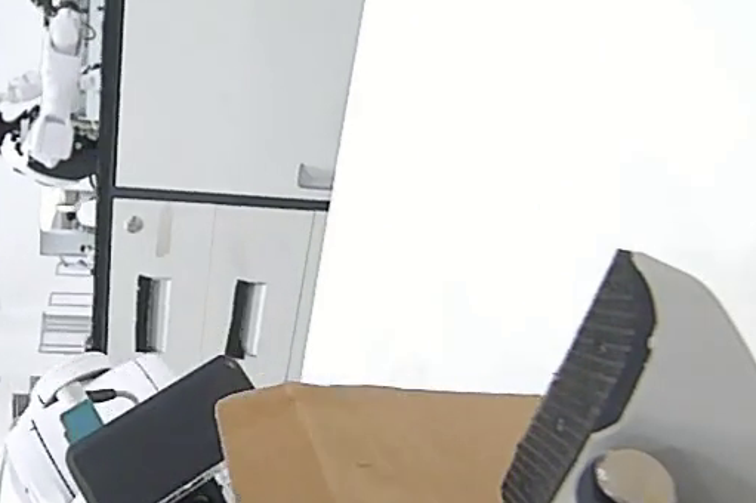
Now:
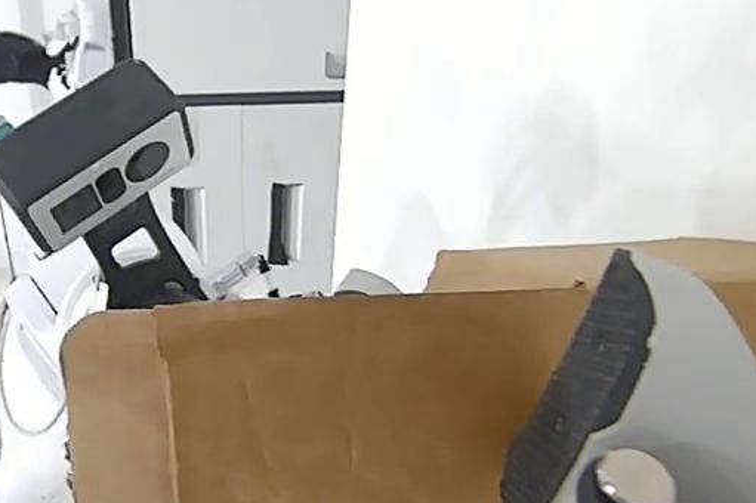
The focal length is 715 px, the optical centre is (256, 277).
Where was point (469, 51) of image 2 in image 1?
[472, 207]
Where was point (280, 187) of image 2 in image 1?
[243, 284]
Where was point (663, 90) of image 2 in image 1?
hidden
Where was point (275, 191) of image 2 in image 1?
[239, 288]
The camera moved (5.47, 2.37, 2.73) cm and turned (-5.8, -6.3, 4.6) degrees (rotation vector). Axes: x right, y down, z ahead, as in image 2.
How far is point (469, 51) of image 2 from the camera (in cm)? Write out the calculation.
Same point in image 1: (472, 207)
Lens distortion: small
Corrected for the turn = (472, 207) rotated by (5.8, 6.3, -4.6) degrees = (556, 107)
Disparity in x = 556 - 469 = 87 px
Pixels from centre = 556 - 256 = 300 px
Depth = (focal length × move right - pixels from centre × move ahead) / disparity = (715 × 5.47 - 300 × 2.73) / 87 = (3911.05 - 819) / 87 = 3092.05 / 87 = 35.5 cm
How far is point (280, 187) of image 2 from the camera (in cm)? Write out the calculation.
Same point in image 1: (243, 284)
Lens distortion: small
Corrected for the turn = (243, 284) rotated by (5.8, 6.3, -4.6) degrees = (320, 209)
Disparity in x = 320 - 280 = 40 px
Pixels from centre = 320 - 256 = 64 px
Depth = (focal length × move right - pixels from centre × move ahead) / disparity = (715 × 5.47 - 64 × 2.73) / 40 = (3911.05 - 174.72) / 40 = 3736.33 / 40 = 93.4 cm
